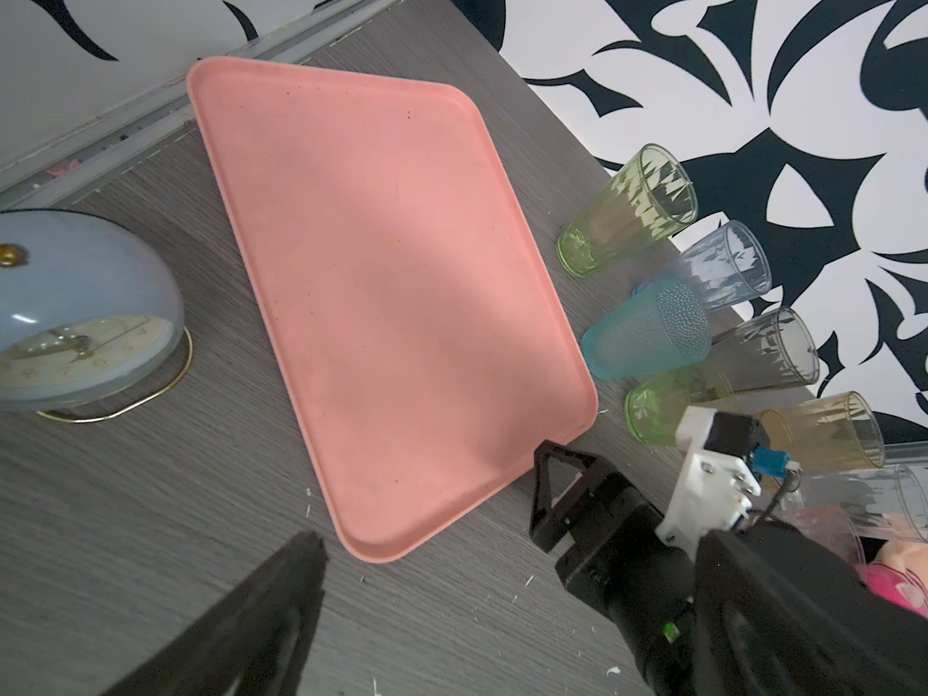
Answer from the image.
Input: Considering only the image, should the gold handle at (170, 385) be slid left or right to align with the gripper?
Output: Right
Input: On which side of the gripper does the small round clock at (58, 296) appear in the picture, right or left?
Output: Left
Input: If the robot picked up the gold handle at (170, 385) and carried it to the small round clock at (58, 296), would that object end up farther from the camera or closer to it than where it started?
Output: Closer
